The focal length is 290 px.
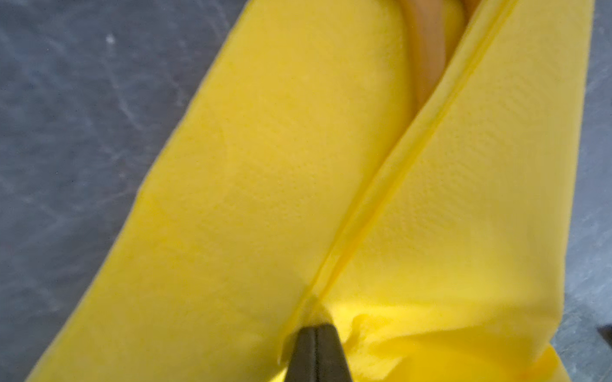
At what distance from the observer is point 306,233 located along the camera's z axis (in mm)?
80

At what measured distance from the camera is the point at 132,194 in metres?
0.07

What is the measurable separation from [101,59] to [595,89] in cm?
16.3

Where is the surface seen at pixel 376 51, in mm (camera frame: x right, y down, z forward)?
(17, -32, 69)

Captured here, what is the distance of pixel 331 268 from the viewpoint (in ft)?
0.28

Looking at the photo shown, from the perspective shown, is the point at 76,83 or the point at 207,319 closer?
the point at 76,83

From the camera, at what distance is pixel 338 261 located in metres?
0.09

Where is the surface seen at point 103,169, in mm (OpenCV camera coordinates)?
(-42, -4, 61)

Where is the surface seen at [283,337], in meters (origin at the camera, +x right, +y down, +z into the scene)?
(-0.007, 0.041, 0.089)

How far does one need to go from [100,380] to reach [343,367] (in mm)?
59

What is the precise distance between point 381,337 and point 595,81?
4.81 inches

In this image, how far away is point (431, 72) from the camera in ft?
0.23

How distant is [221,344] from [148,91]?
0.06m

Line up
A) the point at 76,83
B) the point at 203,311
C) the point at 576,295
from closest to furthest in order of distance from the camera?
1. the point at 76,83
2. the point at 203,311
3. the point at 576,295

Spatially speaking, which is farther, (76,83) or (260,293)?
(260,293)

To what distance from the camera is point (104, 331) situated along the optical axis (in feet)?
0.23

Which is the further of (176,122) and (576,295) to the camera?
(576,295)

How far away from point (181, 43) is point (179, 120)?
14 millimetres

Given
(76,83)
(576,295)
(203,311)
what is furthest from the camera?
(576,295)

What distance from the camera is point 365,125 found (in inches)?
2.92

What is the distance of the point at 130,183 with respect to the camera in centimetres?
6.4

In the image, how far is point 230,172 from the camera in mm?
68

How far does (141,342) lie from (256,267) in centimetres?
3.2
